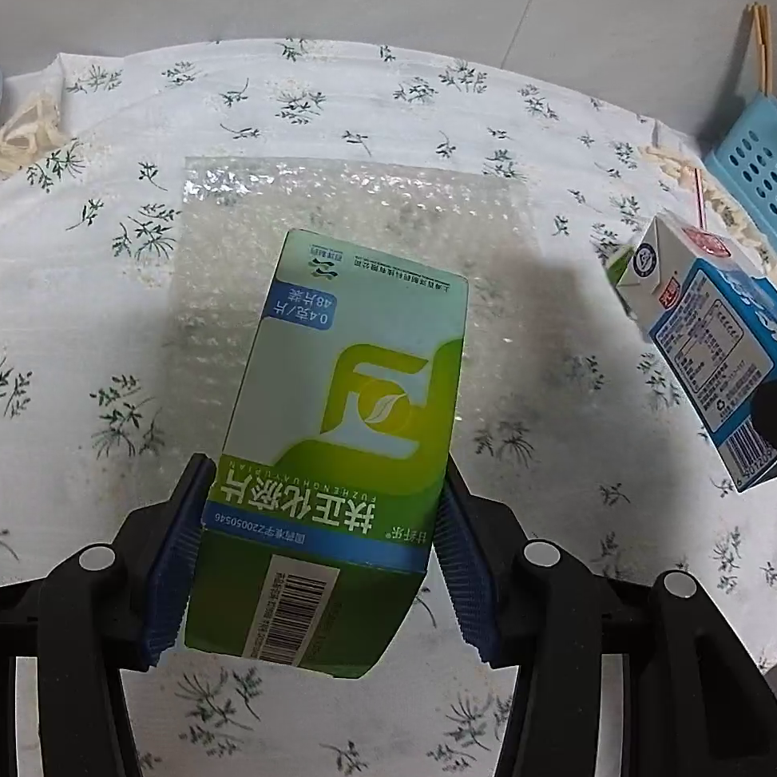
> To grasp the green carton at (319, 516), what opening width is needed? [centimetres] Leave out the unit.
4.7
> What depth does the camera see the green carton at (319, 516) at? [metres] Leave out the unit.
0.095
